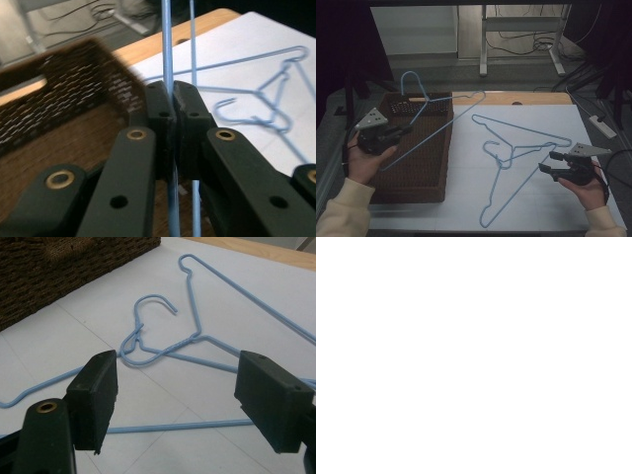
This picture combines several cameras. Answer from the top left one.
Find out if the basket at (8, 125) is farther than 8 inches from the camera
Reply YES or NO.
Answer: YES
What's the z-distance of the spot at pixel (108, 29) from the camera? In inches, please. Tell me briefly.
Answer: In this image, the depth of the spot at pixel (108, 29) is roughly 77 inches.
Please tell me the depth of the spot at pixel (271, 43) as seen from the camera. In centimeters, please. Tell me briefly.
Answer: The spot at pixel (271, 43) lies at roughly 56 centimeters from the camera.
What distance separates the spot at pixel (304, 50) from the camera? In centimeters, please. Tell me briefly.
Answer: The spot at pixel (304, 50) is at a depth of 54 centimeters.
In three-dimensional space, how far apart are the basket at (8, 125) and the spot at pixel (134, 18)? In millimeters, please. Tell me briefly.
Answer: The 3D distance between the basket at (8, 125) and the spot at pixel (134, 18) comes to 1930 millimeters.
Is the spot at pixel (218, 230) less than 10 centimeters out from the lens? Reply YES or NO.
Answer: YES
